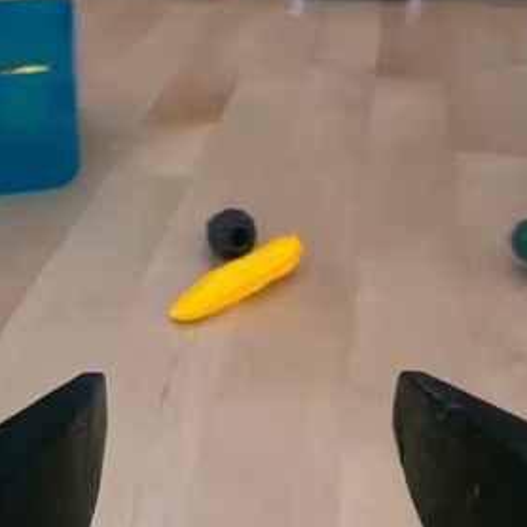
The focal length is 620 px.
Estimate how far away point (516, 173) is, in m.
0.32
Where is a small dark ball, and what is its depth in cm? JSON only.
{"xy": [230, 226], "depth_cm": 26.6}
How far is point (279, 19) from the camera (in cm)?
52.3
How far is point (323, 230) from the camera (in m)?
0.29
